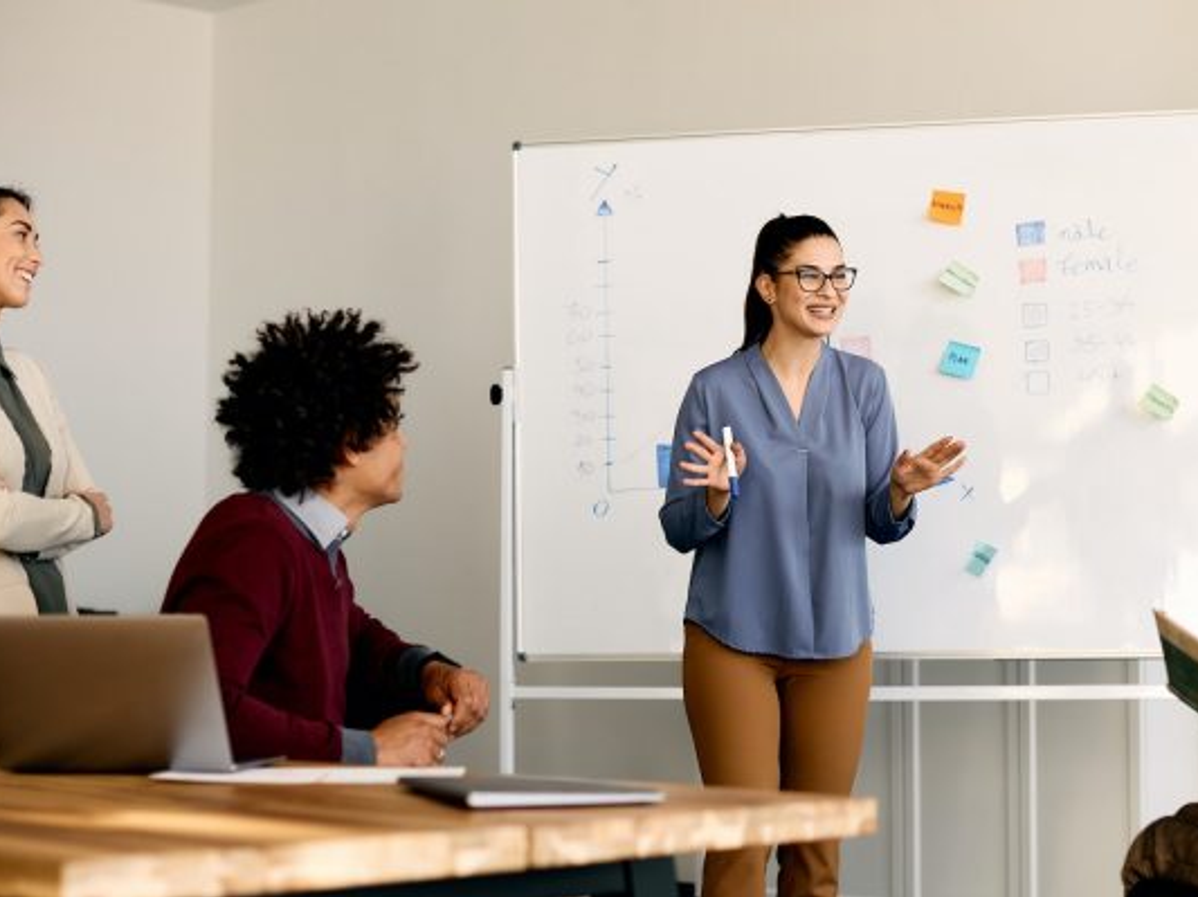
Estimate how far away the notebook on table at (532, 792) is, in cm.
171.8
